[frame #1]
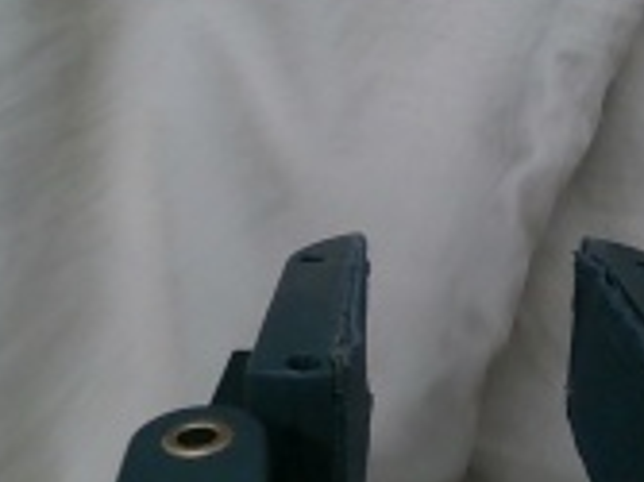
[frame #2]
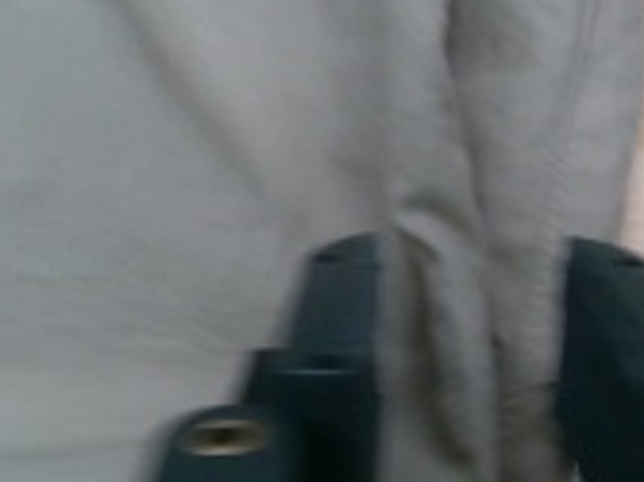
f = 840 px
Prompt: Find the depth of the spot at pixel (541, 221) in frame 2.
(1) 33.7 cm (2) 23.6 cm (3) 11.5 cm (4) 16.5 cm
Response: 3

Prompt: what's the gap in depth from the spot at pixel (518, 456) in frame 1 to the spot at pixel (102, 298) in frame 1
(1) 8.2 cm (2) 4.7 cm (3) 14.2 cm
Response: 2

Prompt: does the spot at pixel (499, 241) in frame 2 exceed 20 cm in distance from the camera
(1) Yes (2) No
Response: 2

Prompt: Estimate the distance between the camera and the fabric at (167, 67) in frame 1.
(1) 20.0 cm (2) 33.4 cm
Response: 1

